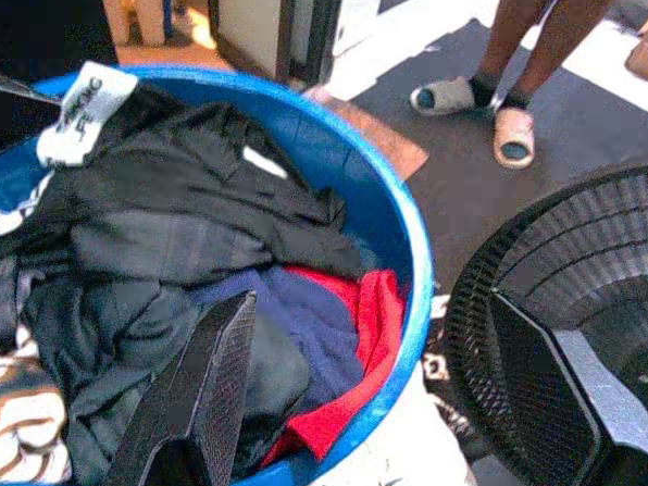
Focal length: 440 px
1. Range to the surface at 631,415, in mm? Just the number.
68
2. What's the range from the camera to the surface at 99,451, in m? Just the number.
0.182
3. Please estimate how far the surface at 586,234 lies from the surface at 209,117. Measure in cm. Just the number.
28.7
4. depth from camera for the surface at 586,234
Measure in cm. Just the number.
30.2
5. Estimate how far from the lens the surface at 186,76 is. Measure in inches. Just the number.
13.1
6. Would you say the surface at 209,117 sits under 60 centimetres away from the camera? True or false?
True.
